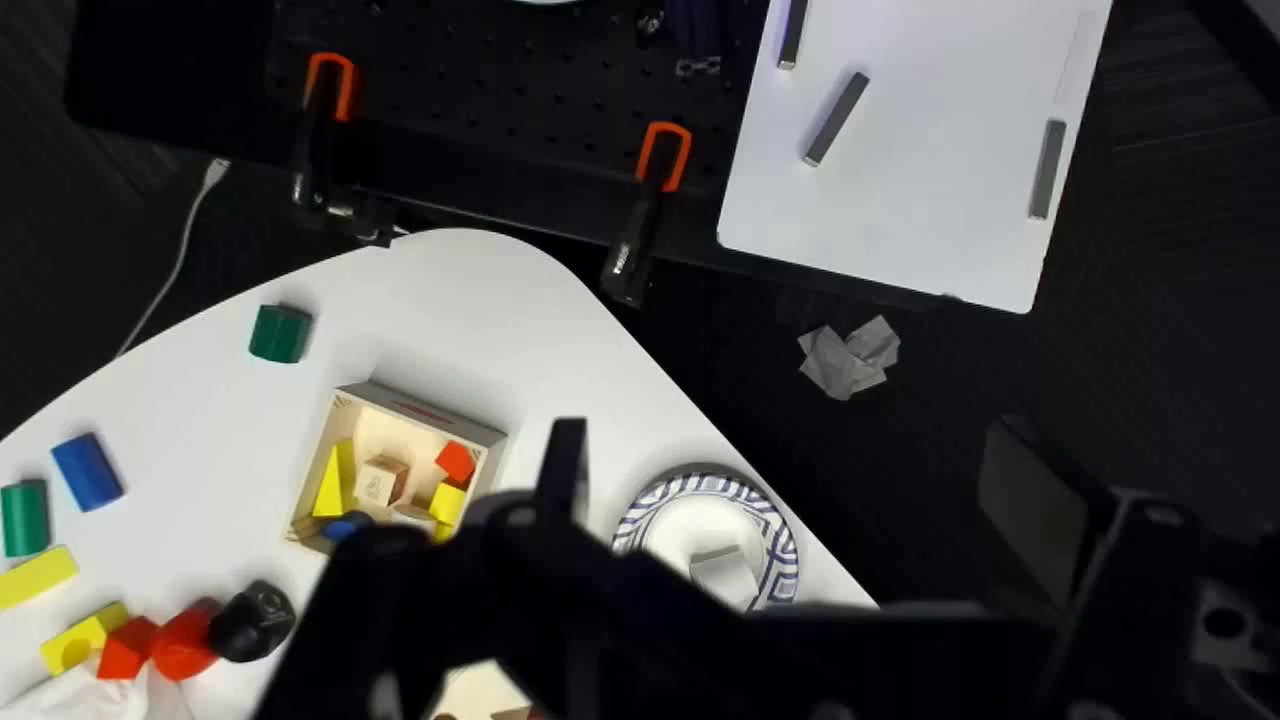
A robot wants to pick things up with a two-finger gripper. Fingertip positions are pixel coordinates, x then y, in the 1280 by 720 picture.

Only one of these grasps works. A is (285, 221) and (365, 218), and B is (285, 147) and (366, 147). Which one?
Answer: B

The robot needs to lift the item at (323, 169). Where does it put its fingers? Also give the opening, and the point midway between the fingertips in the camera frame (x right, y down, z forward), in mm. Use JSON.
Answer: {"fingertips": [[288, 138], [367, 154]], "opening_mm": 64, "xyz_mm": [-242, -165, 558]}

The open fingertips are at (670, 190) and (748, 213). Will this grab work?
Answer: No

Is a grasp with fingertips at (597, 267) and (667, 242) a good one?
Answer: Yes

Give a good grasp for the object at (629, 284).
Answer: [[623, 206], [673, 220]]

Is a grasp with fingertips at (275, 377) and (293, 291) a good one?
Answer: Yes

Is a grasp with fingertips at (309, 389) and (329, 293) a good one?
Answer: No

